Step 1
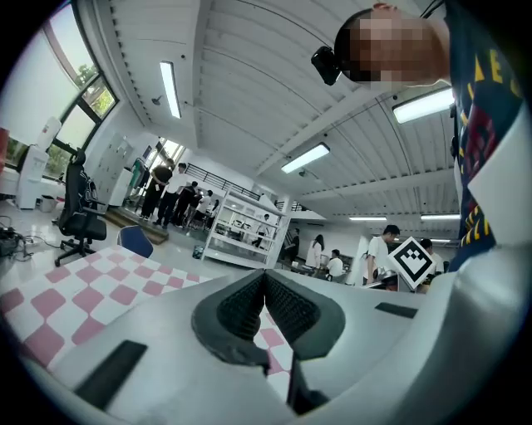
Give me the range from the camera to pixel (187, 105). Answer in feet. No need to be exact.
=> 6 feet
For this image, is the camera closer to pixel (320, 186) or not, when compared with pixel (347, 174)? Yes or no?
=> no
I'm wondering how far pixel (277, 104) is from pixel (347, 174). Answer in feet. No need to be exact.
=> 7 feet
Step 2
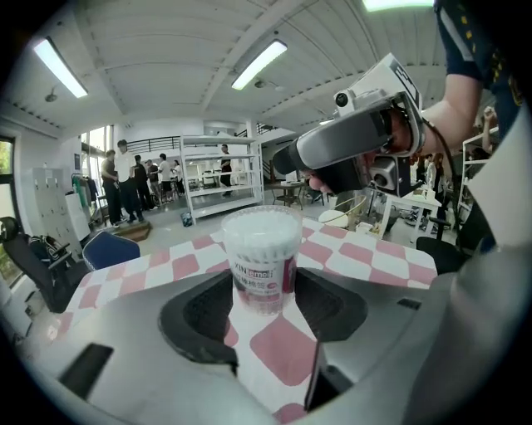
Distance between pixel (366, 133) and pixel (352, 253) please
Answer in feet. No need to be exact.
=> 1 foot
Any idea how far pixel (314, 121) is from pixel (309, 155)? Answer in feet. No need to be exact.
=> 19 feet
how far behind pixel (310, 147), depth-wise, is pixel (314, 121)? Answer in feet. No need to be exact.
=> 13 feet
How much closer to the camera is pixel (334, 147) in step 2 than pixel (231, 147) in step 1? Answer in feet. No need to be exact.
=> 10 feet
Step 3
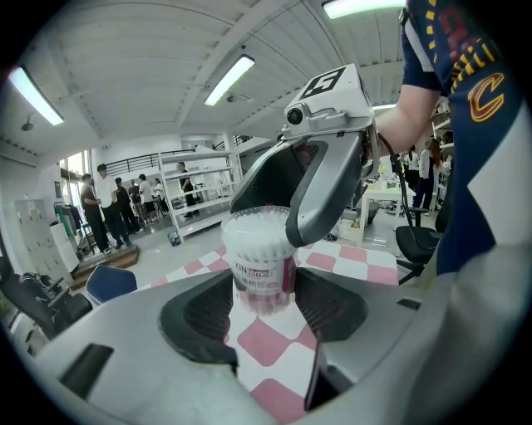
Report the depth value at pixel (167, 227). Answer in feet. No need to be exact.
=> 11 feet
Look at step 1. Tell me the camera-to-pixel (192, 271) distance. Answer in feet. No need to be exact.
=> 7 feet
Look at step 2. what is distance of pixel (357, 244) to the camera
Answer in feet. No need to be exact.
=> 1 foot
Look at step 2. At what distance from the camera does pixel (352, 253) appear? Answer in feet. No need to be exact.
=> 1 foot
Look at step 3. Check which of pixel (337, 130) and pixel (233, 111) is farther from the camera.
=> pixel (233, 111)
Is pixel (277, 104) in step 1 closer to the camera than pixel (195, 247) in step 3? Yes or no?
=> yes
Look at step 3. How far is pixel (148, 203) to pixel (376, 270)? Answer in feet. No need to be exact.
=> 17 feet
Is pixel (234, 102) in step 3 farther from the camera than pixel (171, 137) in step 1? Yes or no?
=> no
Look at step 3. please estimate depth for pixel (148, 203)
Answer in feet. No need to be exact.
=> 11 feet
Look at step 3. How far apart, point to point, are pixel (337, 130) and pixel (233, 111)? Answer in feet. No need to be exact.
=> 13 feet
